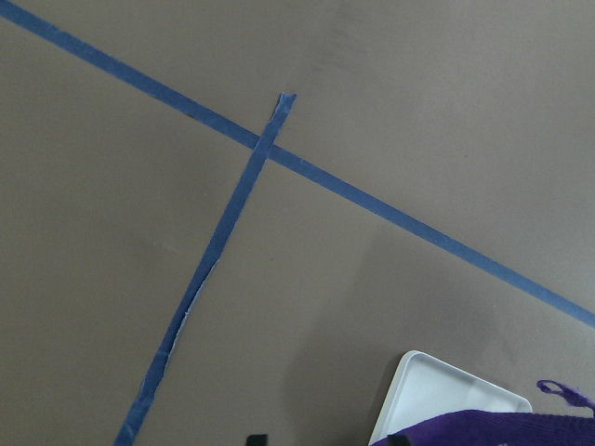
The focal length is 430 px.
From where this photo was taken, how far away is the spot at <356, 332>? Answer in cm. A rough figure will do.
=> 28 cm
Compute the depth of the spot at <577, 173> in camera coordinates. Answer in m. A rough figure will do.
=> 0.34 m
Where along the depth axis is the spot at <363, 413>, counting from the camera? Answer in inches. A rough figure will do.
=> 11 in
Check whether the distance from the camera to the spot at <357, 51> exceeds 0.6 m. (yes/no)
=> no
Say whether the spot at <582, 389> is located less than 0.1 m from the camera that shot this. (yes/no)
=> no
